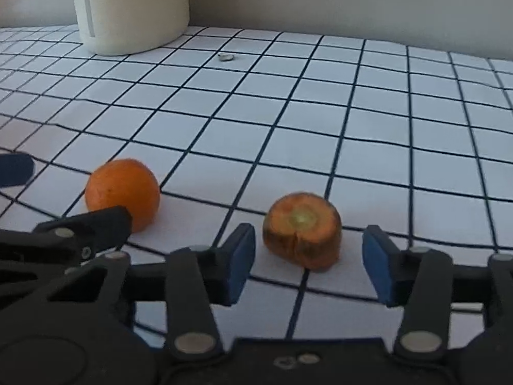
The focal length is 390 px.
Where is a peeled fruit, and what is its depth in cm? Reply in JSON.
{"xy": [302, 227], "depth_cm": 16.5}
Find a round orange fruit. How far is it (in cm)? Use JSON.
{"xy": [125, 183], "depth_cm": 17.0}
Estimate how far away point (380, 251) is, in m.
0.106
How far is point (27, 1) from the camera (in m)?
0.489
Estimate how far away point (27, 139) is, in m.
0.245
